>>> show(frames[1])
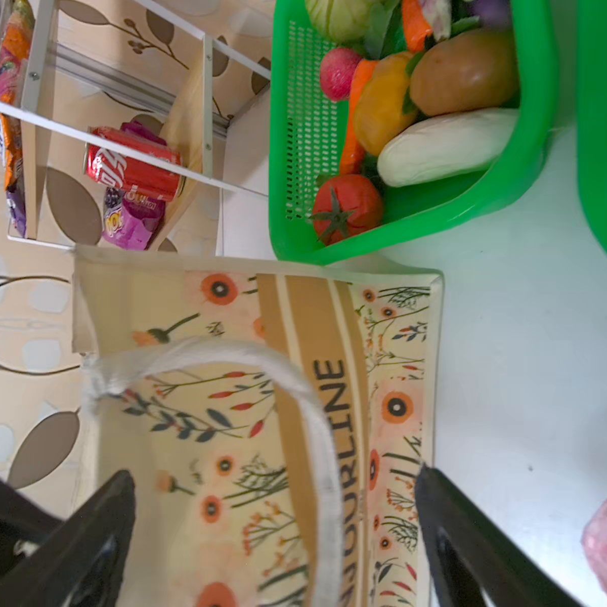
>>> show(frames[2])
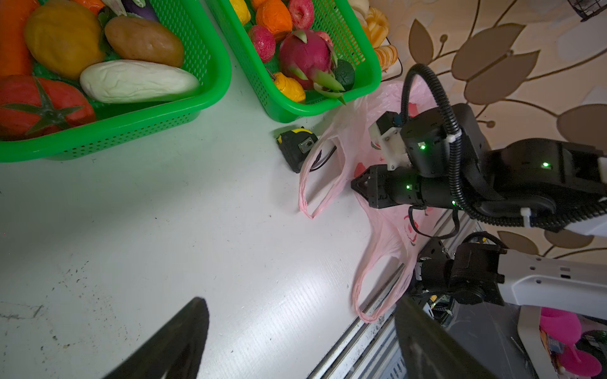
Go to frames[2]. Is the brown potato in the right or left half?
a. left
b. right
a.
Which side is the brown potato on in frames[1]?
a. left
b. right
b.
